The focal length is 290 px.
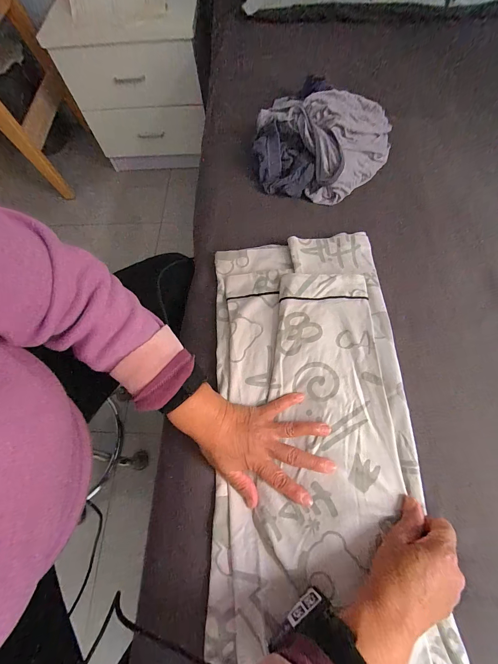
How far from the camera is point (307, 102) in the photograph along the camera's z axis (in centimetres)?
50.9

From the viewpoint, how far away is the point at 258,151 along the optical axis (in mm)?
537

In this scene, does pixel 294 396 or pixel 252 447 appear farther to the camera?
pixel 294 396

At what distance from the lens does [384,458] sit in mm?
353

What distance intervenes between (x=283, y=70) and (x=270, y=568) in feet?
3.568

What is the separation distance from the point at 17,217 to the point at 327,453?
40.3cm

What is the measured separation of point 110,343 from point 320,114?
1.700ft

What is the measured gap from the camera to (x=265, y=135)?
53.3 cm

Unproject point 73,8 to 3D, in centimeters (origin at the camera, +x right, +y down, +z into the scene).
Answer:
(-52.7, -97.4, 86.2)

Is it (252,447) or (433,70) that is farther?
(433,70)

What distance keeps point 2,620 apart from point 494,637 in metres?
0.441

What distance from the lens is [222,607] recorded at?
1.003 ft

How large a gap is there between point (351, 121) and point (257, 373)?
0.463 metres

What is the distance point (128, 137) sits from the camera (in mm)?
1141

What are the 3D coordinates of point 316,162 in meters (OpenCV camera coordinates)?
(0.115, -0.291, 0.491)

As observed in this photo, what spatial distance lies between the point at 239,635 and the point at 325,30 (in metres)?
1.157

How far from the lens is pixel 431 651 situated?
0.933ft

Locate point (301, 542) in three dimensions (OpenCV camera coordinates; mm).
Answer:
(59, 235, 320)

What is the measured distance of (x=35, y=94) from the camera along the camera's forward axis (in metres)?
1.276

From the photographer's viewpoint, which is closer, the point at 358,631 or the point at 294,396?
the point at 358,631

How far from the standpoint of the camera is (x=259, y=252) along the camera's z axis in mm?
468

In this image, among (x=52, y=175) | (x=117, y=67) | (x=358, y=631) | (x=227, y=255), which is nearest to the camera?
(x=358, y=631)

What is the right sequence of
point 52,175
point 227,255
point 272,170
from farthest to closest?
1. point 52,175
2. point 272,170
3. point 227,255
